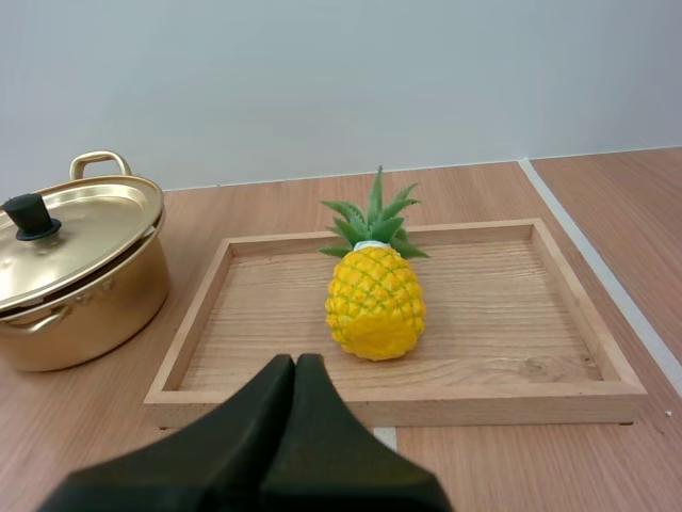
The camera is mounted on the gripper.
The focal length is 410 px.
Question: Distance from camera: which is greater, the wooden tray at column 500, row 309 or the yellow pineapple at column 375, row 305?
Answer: the wooden tray

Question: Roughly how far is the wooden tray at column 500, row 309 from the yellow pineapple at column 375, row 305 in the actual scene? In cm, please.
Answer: 10.0 centimetres

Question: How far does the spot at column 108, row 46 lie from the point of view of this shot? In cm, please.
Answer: 39.5 centimetres

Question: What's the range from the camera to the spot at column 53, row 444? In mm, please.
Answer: 241 millimetres

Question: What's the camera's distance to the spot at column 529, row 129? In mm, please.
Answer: 436 millimetres

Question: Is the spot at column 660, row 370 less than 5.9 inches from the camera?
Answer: no

